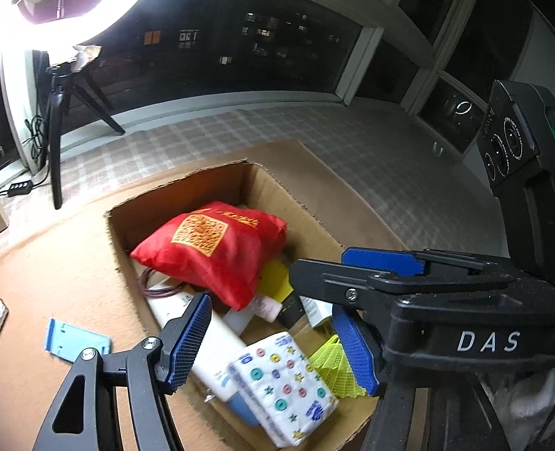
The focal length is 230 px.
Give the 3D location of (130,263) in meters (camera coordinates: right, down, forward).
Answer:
(-0.143, 0.035, 0.190)

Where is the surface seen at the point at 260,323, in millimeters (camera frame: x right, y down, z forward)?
(-15, 90, 199)

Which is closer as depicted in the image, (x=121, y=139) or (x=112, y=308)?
(x=112, y=308)

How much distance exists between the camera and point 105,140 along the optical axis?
0.311 m

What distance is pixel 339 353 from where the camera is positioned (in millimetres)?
154

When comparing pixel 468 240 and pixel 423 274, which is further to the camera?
pixel 468 240

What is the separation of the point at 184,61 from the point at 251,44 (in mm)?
161

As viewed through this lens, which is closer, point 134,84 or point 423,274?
point 423,274

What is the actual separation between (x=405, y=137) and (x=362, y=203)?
0.571 m

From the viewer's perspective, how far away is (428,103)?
0.975 metres

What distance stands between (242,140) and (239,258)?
287 mm

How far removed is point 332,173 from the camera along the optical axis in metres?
0.389

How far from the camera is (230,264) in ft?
0.545

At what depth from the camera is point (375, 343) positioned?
0.238 feet

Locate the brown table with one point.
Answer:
(46, 250)

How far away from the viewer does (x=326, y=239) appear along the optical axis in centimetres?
21.4

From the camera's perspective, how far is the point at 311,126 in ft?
1.662

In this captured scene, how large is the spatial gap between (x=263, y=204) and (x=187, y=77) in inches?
13.98
